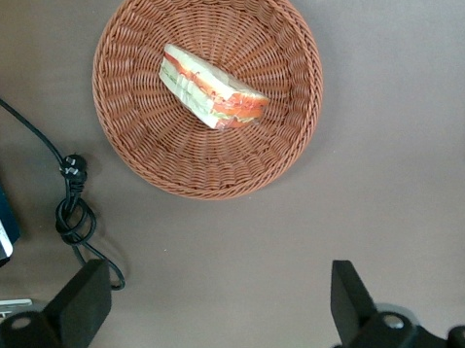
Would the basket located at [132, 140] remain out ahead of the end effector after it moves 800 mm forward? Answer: No
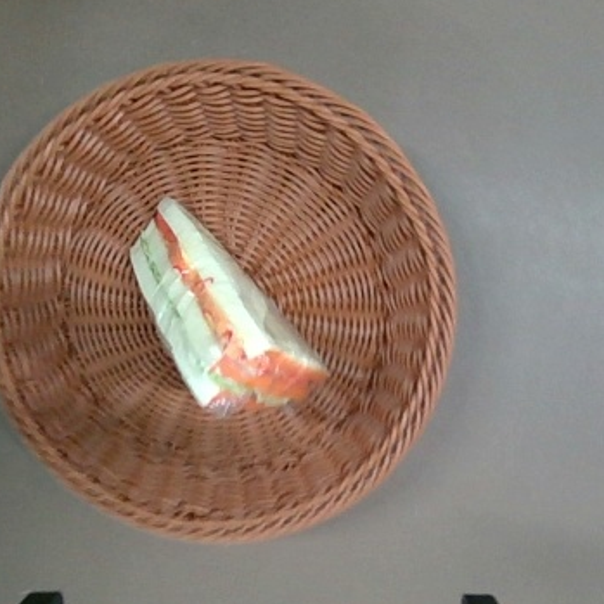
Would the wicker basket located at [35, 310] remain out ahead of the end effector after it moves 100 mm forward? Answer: Yes
